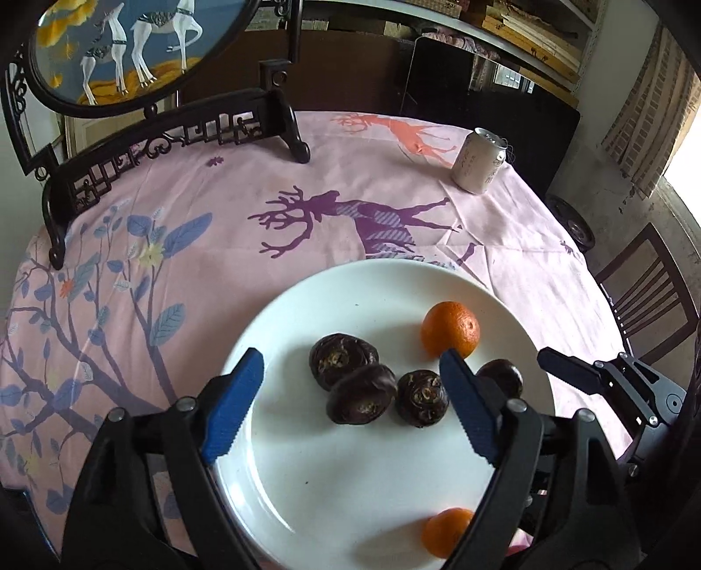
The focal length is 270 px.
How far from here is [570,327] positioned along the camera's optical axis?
241mm

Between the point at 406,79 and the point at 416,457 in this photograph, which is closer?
the point at 416,457

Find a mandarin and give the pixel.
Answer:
(445, 530)

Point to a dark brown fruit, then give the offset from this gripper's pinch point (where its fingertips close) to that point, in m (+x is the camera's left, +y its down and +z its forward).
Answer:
(361,399), offset (-0.006, 0.032, 0.007)

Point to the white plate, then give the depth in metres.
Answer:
[306, 490], 0.131 metres

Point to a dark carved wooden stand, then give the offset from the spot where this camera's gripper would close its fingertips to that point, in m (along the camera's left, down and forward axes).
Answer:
(175, 136), offset (0.231, -0.222, 0.133)

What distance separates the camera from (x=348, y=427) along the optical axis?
0.531ft

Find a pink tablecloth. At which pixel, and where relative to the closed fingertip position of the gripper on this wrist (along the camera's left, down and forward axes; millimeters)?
[210, 210], offset (151, -107, 126)

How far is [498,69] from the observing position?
161.0 cm

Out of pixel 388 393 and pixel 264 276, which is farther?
pixel 264 276

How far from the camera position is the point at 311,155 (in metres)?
0.346

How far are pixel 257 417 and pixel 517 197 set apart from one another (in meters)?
0.469

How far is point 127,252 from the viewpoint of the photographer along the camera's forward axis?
211 millimetres

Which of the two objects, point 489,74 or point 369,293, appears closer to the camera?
point 369,293

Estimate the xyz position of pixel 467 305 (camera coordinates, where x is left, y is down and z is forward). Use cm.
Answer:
(-9.9, 2.3, 21.2)

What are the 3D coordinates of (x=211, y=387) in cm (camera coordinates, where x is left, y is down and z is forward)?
(4.9, 3.9, 8.1)

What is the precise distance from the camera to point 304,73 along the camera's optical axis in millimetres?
743

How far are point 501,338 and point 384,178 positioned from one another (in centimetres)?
24.3

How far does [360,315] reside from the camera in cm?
20.7

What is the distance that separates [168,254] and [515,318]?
12.76 inches

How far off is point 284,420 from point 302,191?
9.38 inches

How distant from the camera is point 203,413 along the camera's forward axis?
0.225ft
